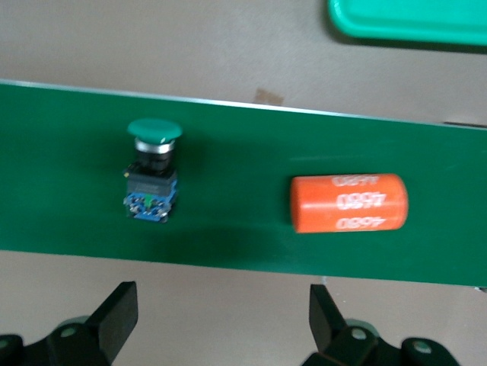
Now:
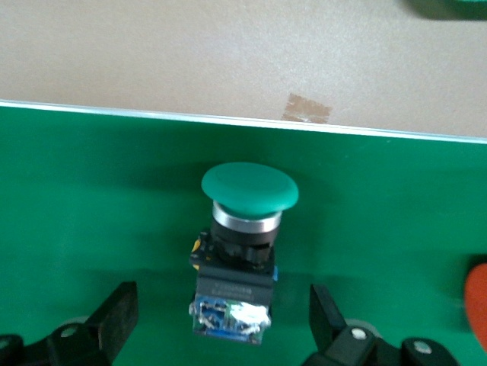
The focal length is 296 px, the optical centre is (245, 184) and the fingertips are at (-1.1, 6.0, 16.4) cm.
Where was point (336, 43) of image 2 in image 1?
[286, 56]
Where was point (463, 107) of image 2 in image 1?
[366, 98]
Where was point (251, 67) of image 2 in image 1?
[232, 70]
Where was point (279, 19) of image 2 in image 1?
[250, 40]
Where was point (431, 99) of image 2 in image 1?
[346, 93]
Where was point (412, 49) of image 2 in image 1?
[333, 62]
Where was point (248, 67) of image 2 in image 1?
[230, 70]
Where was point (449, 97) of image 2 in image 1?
[357, 92]
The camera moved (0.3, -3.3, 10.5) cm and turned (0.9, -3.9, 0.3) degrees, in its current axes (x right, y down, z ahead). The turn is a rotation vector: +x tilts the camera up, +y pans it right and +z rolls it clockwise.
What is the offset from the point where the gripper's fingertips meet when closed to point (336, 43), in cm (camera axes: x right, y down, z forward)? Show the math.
In image 1: (286, 56)
Lens distortion: small
Without the rotation = (286, 56) rotated by (-0.9, 3.9, -0.3) degrees = (306, 60)
Disparity in x = 306 − 336 = -30 px
Pixels from centre = 306 − 245 = 61 px
Depth = (focal length × move right − pixels from centre × move ahead) / disparity = (296 × 0.3 − 61 × 10.5) / (-30) = (88.8 − 640.5) / (-30) = -551.7 / (-30) = 18.4 cm
Right of the camera = (x − centre x) × depth / focal length = (336 − 245) × 18.4 / 296 = 5.7 cm
Down from the camera = (y − centre y) × depth / focal length = (43 − 184) × 18.4 / 296 = -8.8 cm
From the fingertips = (right, down, depth) − fingertips = (5.7, -8.8, 18.4) − (-1.1, 6.0, 16.4) = (6.8, -14.8, 2.0) cm
Would the fingertips close on that exact spot? no
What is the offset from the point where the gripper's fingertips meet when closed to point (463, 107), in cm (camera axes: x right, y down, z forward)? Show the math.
In image 1: (366, 98)
Lens distortion: small
Without the rotation = (366, 98) rotated by (-0.9, 3.9, -0.3) degrees = (389, 100)
Disparity in x = 389 − 463 = -74 px
Pixels from centre = 389 − 245 = 144 px
Depth = (focal length × move right − pixels from centre × move ahead) / disparity = (296 × 0.3 − 144 × 10.5) / (-74) = (88.8 − 1512) / (-74) = -1423.2 / (-74) = 19.2 cm
Right of the camera ≈ 14.4 cm
Down from the camera ≈ -5.1 cm
From the fingertips = (right, down, depth) − fingertips = (14.4, -5.1, 19.2) − (-1.1, 6.0, 16.4) = (15.5, -11.1, 2.8) cm
Would the fingertips close on that exact spot? no
